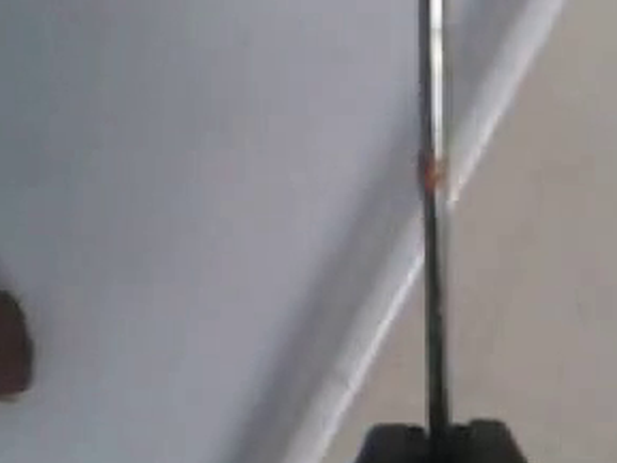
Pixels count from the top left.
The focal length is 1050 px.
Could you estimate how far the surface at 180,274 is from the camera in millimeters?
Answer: Approx. 228 mm
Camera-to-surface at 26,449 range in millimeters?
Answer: Approx. 238 mm
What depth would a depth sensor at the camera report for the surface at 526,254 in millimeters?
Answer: Approx. 199 mm
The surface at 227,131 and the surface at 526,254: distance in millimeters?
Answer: Approx. 71 mm
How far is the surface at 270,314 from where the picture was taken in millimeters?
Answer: Approx. 218 mm
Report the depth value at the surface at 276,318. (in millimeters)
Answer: Approx. 217 mm
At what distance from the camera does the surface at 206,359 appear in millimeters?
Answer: Approx. 223 mm
